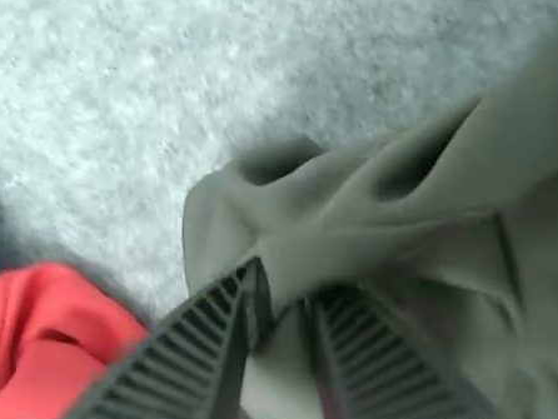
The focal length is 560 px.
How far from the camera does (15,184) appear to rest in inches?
9.34

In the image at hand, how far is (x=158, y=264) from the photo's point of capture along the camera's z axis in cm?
22.1

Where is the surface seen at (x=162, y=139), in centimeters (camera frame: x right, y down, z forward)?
(-4.4, -2.7, 21.7)

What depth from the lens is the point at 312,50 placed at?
0.651ft

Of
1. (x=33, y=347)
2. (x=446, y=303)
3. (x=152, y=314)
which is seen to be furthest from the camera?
(x=152, y=314)

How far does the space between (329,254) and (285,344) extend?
2.2cm

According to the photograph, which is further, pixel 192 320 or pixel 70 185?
pixel 70 185

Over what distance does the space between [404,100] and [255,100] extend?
0.054 metres

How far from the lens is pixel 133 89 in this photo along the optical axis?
219 millimetres

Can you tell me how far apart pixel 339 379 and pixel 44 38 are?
194mm

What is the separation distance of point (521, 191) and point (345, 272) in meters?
0.061

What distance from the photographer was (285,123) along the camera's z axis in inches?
8.00

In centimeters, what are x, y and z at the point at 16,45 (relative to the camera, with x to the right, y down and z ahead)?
(-10.5, -6.6, 23.2)

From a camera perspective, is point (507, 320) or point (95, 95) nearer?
point (507, 320)

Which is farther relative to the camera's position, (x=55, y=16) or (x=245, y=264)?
(x=55, y=16)

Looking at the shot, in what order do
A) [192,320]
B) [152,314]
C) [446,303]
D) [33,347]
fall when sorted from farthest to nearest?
1. [152,314]
2. [33,347]
3. [446,303]
4. [192,320]

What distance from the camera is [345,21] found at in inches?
7.64

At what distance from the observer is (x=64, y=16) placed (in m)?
0.225

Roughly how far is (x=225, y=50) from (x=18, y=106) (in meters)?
0.091

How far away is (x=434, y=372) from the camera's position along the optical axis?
3.63 inches

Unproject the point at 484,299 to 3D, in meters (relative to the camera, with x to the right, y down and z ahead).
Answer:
(0.060, 0.026, 0.162)

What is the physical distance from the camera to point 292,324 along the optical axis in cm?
12.6

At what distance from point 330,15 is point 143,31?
0.073 metres
